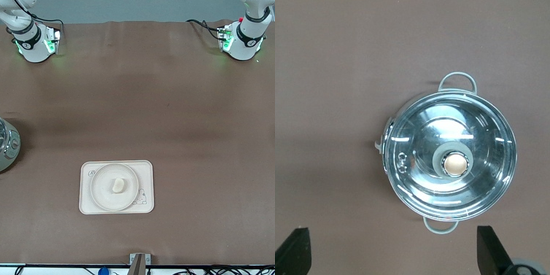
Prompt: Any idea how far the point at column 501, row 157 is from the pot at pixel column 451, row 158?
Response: 5.3 inches

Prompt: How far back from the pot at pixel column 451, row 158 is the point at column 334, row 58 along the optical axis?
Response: That's about 5.9 inches.

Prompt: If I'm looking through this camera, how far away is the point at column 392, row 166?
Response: The point at column 392, row 166 sits about 20.5 inches away.

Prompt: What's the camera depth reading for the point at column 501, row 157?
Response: Somewhere near 21.5 inches.

